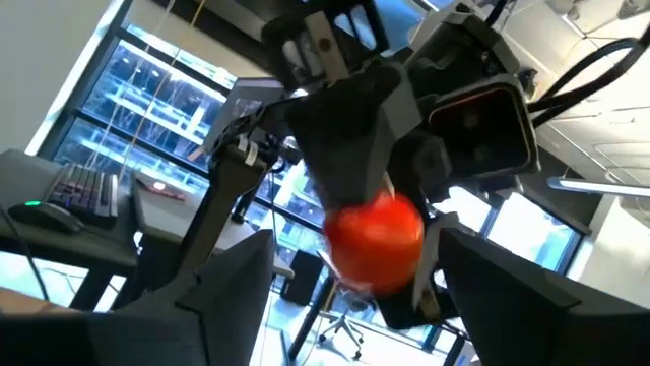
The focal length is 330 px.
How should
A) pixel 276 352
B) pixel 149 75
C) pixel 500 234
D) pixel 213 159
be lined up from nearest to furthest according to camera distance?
pixel 213 159 < pixel 276 352 < pixel 149 75 < pixel 500 234

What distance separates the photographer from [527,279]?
69 millimetres

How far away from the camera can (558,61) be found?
261.0cm

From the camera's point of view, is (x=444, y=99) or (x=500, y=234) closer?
(x=444, y=99)

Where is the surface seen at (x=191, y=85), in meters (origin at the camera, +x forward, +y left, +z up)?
(3.201, 1.372, 0.952)

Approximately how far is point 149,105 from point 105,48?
22.99 inches

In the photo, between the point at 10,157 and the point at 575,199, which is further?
the point at 575,199

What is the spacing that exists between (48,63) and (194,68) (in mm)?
1091

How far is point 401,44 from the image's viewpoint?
3071 millimetres

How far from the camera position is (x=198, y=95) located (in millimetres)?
3239

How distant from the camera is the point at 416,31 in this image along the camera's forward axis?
9.931 ft

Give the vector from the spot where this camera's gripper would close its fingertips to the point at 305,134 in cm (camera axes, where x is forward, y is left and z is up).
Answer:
(3.2, 2.2, 3.9)

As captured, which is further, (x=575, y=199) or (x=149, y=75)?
(x=575, y=199)

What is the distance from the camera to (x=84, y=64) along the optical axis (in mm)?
2807

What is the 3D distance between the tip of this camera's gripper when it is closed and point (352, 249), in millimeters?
17

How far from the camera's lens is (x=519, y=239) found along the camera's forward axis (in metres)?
4.233

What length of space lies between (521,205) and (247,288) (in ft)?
15.611

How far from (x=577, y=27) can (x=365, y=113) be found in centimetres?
293.1

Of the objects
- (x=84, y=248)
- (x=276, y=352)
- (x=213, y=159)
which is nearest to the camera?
(x=213, y=159)

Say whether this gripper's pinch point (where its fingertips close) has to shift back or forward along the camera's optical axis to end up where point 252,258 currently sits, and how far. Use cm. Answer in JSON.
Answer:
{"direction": "back", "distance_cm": 2.6}

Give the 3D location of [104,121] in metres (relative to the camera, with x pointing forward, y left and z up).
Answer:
(3.008, 2.103, 0.570)

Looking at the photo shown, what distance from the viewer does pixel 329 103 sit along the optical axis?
143 mm

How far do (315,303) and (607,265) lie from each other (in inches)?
155.60

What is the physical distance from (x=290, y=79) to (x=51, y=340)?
0.487ft

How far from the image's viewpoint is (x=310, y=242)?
12.209 ft

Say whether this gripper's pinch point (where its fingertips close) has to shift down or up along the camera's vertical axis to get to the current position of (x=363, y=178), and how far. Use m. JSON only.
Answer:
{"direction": "up", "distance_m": 0.020}

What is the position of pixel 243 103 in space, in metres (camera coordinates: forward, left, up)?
(1.154, 0.311, 0.281)
